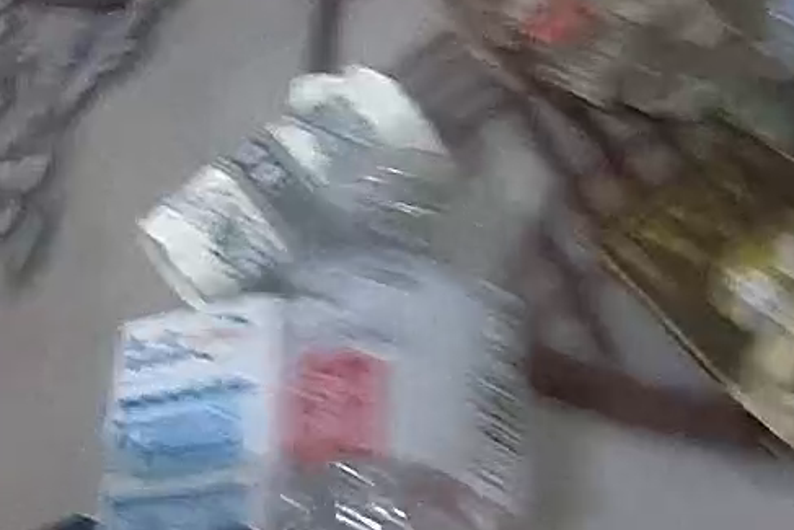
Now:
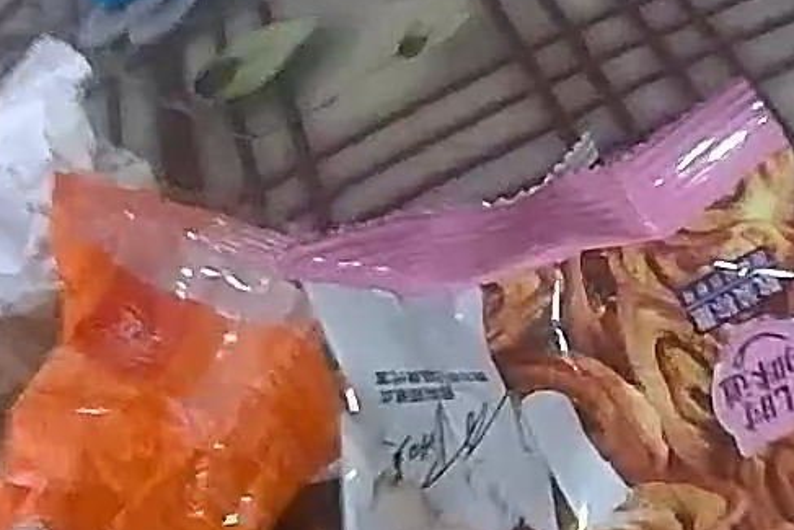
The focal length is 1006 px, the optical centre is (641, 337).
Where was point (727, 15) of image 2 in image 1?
out of view
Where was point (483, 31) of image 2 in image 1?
out of view
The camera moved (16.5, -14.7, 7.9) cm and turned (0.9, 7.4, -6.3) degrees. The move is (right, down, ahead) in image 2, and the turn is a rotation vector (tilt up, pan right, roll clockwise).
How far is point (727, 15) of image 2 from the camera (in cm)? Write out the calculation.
Same point in image 1: out of view, so can't triangulate
Depth by eye ≈ 25.6 cm
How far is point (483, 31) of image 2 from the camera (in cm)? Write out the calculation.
Same point in image 1: out of view, so can't triangulate
Depth by eye ≈ 26.9 cm
